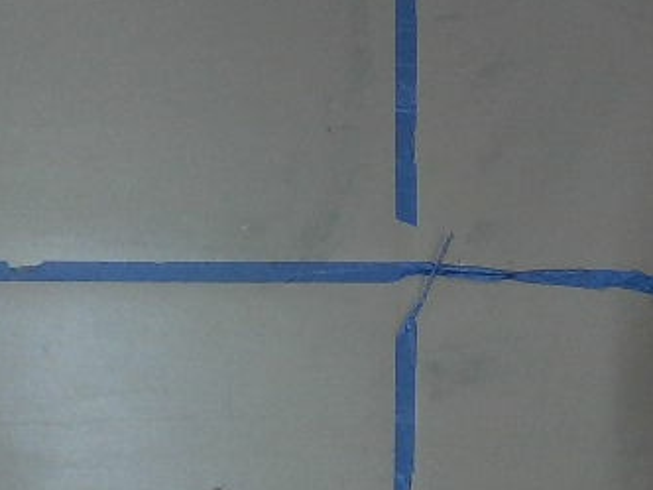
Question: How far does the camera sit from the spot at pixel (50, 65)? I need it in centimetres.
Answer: 44.3 centimetres

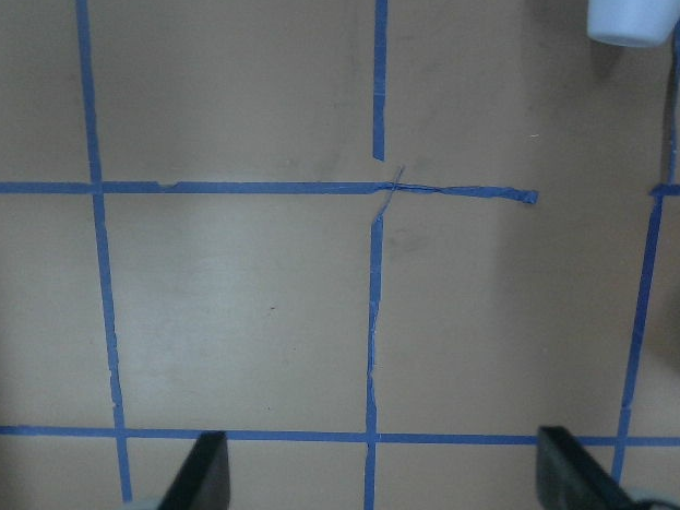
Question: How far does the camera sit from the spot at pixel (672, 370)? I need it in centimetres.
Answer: 45.2 centimetres

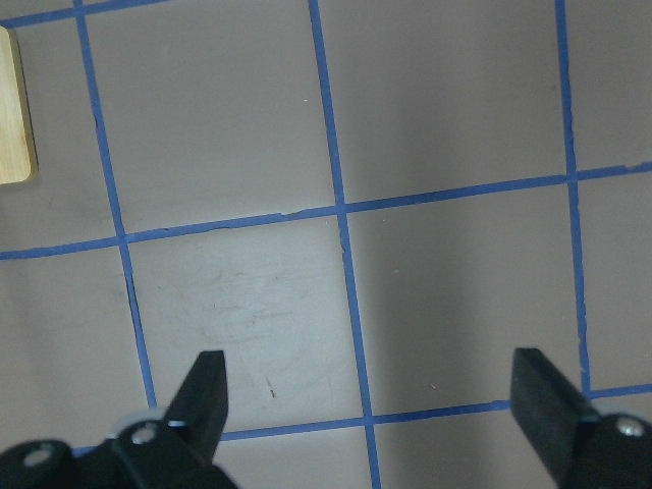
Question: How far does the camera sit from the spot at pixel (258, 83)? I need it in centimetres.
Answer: 48.3 centimetres

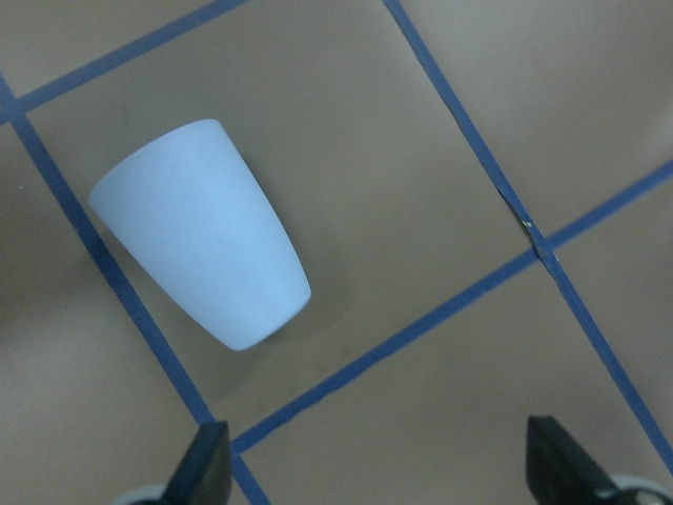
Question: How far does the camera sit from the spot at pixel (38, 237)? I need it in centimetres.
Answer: 28.1 centimetres

